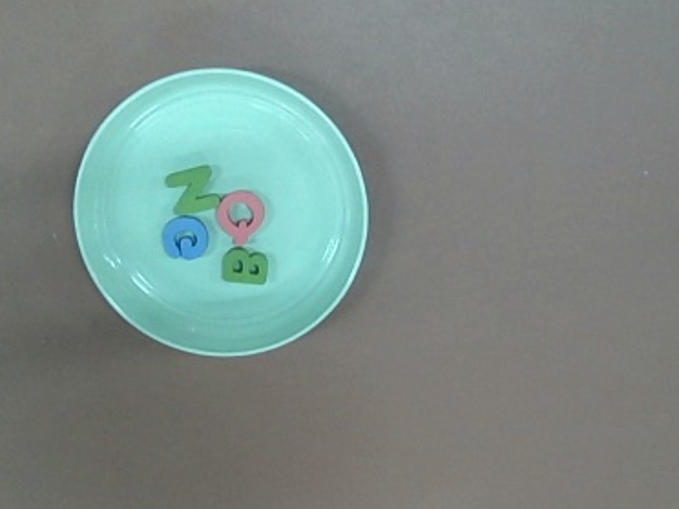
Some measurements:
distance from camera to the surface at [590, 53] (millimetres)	492
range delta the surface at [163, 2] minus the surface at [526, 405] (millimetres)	-83
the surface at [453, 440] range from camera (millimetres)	559
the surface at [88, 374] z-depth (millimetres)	530
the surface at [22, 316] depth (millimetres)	517
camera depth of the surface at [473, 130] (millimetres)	501
